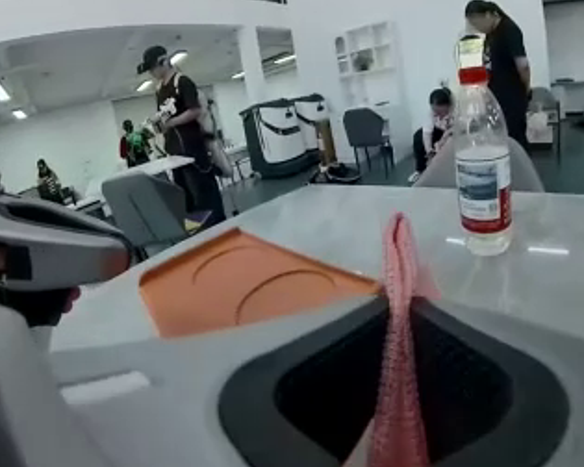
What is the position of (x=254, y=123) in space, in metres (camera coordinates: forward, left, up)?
(3.731, 0.555, 1.435)

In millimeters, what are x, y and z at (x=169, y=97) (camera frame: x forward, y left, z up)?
(2115, 1018, 985)

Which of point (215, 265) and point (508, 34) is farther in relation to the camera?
point (508, 34)

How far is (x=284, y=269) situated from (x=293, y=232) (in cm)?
25.1

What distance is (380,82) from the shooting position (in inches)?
128.25

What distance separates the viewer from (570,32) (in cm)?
219.0

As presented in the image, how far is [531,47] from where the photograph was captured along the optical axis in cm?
177.2

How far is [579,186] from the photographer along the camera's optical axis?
1.46m

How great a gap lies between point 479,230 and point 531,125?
276.7 cm

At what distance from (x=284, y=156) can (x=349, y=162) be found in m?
0.90

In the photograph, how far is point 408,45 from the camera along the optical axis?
2753 millimetres

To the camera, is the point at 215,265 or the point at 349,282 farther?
the point at 215,265

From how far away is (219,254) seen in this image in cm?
35.4

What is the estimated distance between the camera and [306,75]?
4140mm

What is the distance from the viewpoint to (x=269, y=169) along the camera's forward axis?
3932 millimetres

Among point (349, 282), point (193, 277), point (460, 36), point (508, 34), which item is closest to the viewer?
point (349, 282)

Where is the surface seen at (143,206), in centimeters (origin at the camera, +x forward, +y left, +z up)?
(147.0, 75.1, 10.5)

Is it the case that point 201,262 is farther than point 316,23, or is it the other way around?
point 316,23

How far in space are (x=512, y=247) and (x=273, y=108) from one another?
3774 mm

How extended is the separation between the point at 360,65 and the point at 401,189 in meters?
3.60

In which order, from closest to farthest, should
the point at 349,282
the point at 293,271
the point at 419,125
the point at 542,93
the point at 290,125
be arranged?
the point at 349,282
the point at 293,271
the point at 542,93
the point at 419,125
the point at 290,125

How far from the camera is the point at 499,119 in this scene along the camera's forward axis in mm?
216

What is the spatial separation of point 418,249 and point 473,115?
0.638ft
